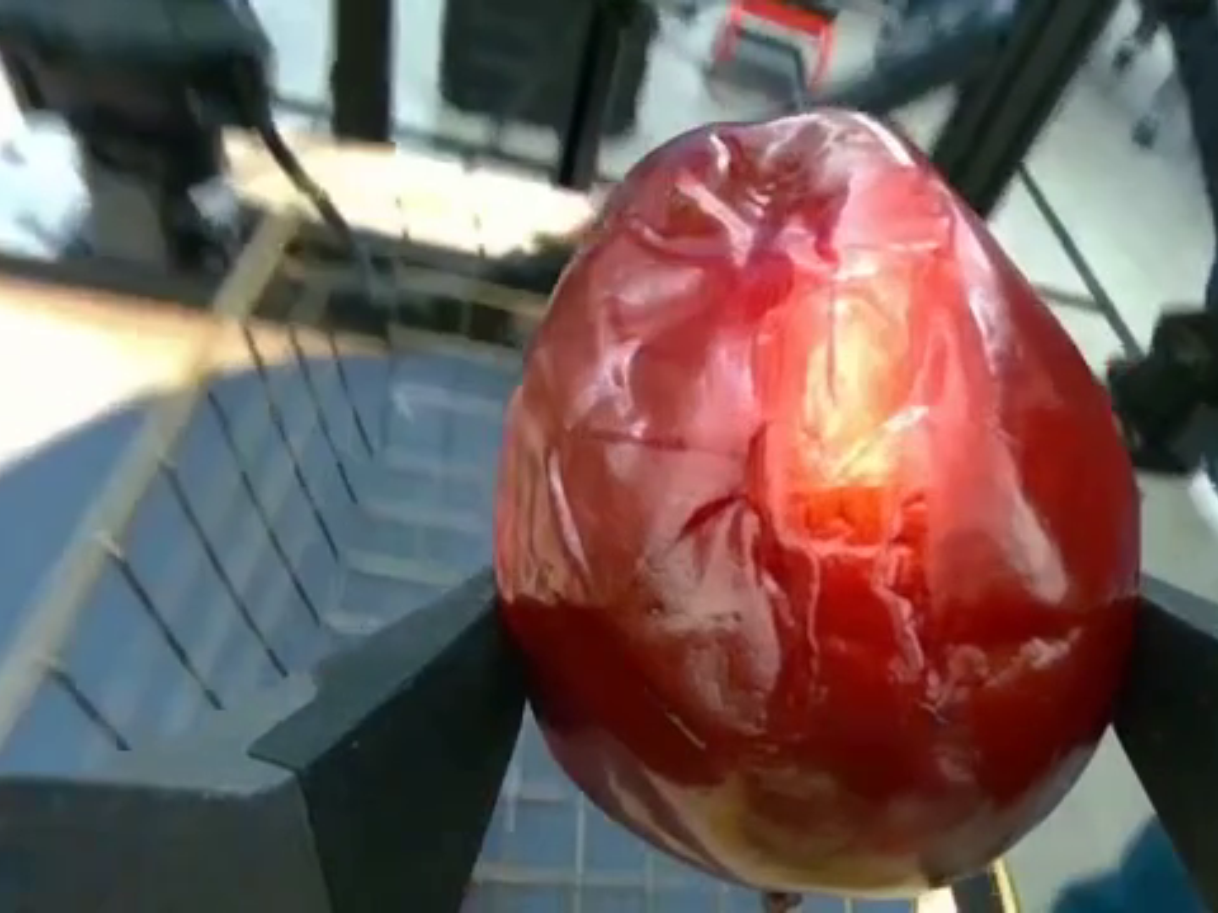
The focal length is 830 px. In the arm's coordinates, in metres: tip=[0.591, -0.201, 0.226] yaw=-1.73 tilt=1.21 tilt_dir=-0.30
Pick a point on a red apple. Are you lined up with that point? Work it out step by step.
Red apple: at (815, 495)
Where the gripper would land if it went straight down: (808, 607)
Error right in the picture ≈ -0.015 m
Error up in the picture ≈ -0.016 m, after correcting for the viewing angle (in raw pixels, the point is above the landing spot)
Picture right, in the arm's axes = (cos(yaw), sin(yaw)) = (cos(-1.73), sin(-1.73)) = (-0.159, -0.987)
Picture up, in the arm's axes = (-sin(yaw), cos(yaw)) = (0.987, -0.159)
Move = error right × picture right + error up × picture up = -0.015 × (-0.159, -0.987) + (-0.016) × (0.987, -0.159) = (-0.013, 0.017) m
Target = tip + move = (0.591, -0.201) + (-0.013, 0.017) = (0.578, -0.184) m
Distance to move = √((-0.013)² + 0.017²) = 0.021 m
Lined up (within 0.02 m)? 0.021 ≥ 0.02, so no
